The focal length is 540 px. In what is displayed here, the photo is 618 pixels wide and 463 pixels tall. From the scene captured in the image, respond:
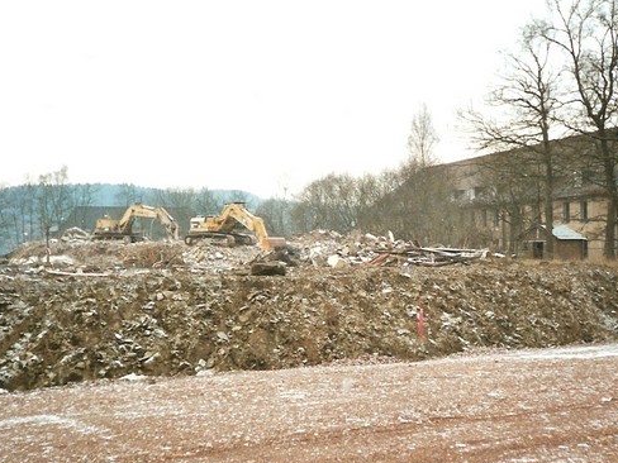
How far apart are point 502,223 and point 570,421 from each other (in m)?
43.5

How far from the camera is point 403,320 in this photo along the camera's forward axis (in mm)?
12835

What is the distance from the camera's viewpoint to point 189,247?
2732 cm

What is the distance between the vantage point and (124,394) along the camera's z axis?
844cm

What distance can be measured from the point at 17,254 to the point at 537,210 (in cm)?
3236

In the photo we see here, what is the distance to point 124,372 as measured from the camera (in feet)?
32.8

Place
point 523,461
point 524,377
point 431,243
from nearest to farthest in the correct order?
point 523,461 < point 524,377 < point 431,243

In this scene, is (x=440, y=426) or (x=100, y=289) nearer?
(x=440, y=426)

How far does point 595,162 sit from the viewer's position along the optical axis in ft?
86.9

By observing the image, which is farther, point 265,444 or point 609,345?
point 609,345

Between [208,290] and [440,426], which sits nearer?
[440,426]

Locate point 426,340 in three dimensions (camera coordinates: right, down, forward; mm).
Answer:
(2670, 2494, 12286)

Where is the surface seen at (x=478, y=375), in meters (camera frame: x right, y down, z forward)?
(2.89, 2.46, 9.19)

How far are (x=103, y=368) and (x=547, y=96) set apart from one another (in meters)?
24.3

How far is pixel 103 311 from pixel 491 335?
353 inches

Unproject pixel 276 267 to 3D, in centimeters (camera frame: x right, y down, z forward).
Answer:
(-88, 99, 1502)

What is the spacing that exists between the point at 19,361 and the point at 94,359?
1.20m

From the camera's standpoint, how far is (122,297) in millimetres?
11951

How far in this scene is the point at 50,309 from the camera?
11179 mm

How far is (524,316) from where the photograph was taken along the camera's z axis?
46.9 feet

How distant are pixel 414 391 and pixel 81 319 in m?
6.82

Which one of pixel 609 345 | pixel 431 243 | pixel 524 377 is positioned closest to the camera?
pixel 524 377

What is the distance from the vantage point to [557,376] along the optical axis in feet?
29.1
